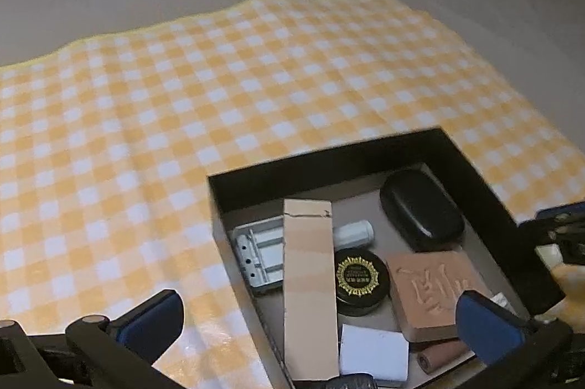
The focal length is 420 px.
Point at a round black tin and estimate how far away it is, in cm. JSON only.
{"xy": [360, 276], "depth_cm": 28.9}
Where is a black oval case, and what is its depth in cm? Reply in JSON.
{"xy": [420, 216], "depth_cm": 31.9}
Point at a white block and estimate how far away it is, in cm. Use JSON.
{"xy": [373, 353], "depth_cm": 24.8}
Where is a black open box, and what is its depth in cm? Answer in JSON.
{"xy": [321, 159], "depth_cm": 30.3}
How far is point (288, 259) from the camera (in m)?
0.265
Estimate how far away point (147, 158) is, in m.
0.356
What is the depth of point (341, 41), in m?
0.514
